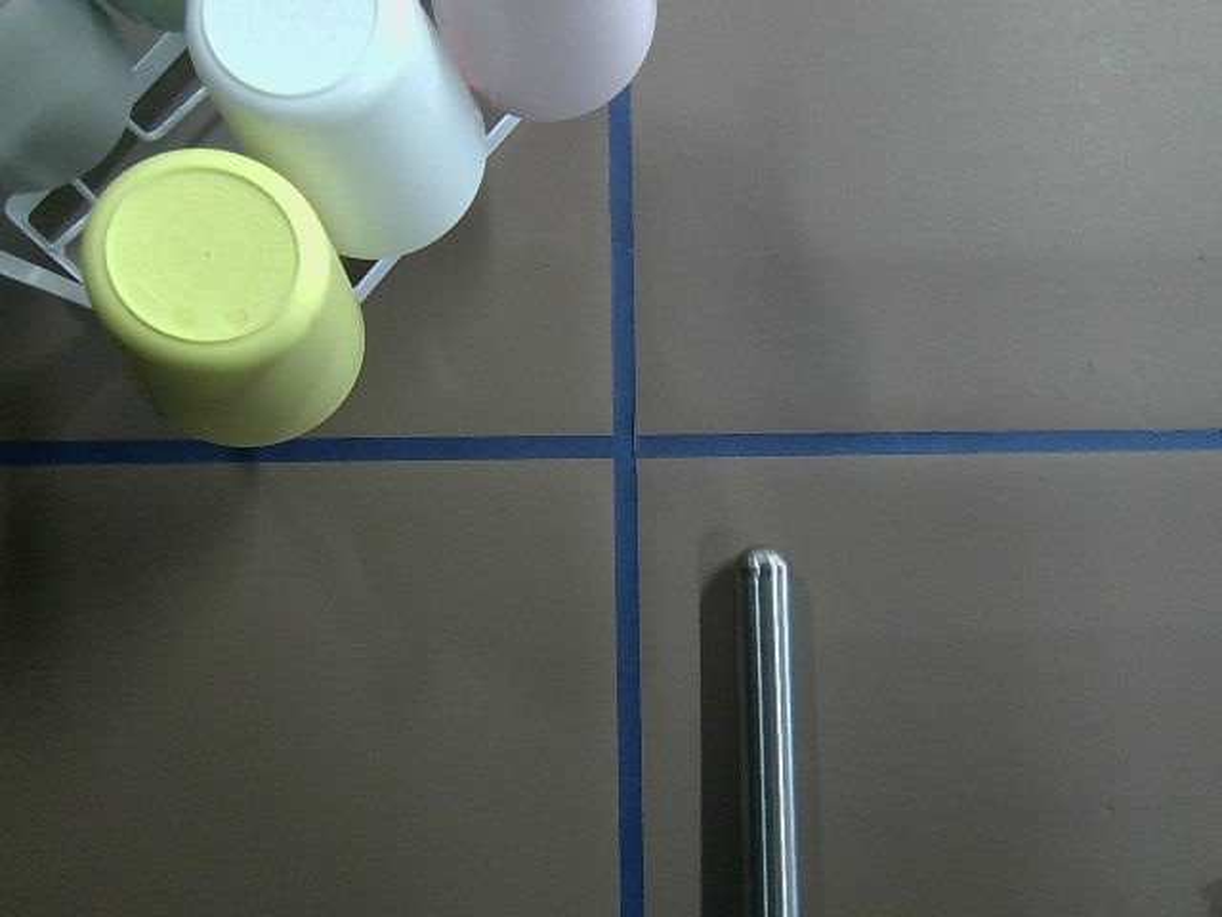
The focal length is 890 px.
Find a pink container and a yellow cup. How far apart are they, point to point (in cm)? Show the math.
Pink container: pixel (545, 58), depth ≈ 27.1 cm
Yellow cup: pixel (222, 297), depth ≈ 21.7 cm
Offset across the image ≈ 11.2 cm
Depth offset = 27.1 - 21.7 = 5.4 cm
Distance = sqrt(offset across the image^2 + depth offset^2) = sqrt(11.2^2 + 5.4^2) = 12.4 cm
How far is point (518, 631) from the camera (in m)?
0.371
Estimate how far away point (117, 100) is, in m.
0.301
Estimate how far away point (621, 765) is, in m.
0.370
